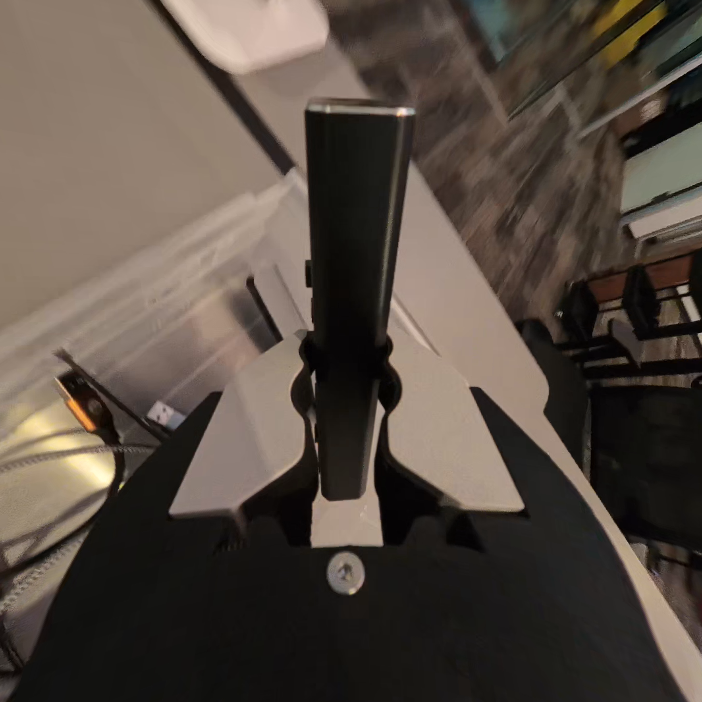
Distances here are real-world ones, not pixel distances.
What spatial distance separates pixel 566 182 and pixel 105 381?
10.832 feet

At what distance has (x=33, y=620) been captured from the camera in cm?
17.0

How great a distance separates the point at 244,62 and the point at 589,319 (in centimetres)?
246.5

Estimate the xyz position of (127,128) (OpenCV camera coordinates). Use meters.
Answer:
(-0.161, -0.161, 0.229)

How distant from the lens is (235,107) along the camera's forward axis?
27.9 centimetres

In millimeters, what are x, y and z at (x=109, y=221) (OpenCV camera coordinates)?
(-163, -88, 215)

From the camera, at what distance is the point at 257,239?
0.22 m

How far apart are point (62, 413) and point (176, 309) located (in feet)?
0.30

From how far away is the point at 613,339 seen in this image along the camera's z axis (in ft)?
3.11

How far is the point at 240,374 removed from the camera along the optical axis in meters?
0.10

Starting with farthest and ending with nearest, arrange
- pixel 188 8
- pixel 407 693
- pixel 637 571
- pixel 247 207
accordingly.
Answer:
pixel 637 571, pixel 188 8, pixel 247 207, pixel 407 693

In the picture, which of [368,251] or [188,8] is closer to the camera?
[368,251]

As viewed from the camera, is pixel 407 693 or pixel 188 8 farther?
pixel 188 8

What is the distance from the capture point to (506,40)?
2271 mm

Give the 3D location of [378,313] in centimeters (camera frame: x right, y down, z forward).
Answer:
(0.8, -1.2, 9.6)

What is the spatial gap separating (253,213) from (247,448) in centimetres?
14.4

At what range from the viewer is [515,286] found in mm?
1877

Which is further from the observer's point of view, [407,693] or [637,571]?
[637,571]

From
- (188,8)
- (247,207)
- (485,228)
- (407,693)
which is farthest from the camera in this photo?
(485,228)

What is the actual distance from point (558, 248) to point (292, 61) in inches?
99.40

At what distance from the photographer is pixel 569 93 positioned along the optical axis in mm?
2920

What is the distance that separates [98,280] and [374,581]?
24.4cm

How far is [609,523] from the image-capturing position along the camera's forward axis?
628 millimetres
